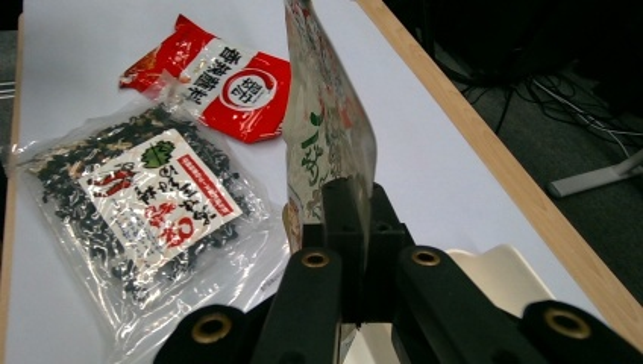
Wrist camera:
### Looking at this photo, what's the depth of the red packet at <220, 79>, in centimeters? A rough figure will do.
Somewhere near 43 cm.

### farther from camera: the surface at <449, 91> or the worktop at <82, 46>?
The surface at <449, 91>.

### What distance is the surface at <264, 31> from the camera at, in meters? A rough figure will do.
About 0.51 m.

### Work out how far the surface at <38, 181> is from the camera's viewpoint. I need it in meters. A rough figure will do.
Its depth is about 0.31 m.

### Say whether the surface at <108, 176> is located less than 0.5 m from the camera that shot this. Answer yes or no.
yes

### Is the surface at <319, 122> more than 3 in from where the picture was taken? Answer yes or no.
yes

